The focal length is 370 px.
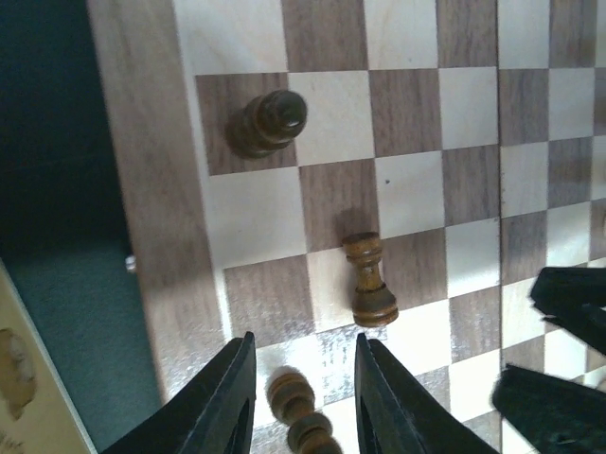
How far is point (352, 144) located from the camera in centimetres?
13.2

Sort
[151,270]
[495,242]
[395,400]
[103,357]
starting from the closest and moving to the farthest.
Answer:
[395,400], [151,270], [103,357], [495,242]

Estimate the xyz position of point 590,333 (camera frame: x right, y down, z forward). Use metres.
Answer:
(0.092, 0.033, 0.118)

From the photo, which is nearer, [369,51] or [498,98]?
[369,51]

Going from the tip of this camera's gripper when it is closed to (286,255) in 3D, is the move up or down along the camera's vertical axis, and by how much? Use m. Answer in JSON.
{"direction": "up", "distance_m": 0.024}

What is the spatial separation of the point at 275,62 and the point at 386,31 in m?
0.043

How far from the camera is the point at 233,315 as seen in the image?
0.126m

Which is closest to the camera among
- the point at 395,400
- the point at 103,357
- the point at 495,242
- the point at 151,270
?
the point at 395,400

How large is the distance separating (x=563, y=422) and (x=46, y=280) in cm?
15.8

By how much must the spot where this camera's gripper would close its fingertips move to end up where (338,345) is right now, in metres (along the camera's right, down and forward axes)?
(0.012, 0.011, 0.046)

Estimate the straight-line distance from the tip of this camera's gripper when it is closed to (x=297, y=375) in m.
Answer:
0.046

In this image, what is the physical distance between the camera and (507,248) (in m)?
0.162

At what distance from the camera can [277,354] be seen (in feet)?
0.438

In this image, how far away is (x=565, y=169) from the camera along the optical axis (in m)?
0.168

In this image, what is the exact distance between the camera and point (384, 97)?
0.134 meters

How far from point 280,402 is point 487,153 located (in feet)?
0.413

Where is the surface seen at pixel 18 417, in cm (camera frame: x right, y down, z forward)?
(-8.1, 5.4, 10.5)

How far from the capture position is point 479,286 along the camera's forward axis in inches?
6.30

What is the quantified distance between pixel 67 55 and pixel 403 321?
0.504 ft

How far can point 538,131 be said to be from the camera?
0.160 metres

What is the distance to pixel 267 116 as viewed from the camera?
84 mm

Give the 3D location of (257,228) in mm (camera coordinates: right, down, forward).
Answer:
(-16, 0, 125)

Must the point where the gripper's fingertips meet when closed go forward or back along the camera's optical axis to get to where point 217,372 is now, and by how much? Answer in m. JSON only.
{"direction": "back", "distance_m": 0.025}

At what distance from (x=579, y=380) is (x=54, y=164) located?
0.849ft

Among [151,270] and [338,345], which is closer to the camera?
[151,270]
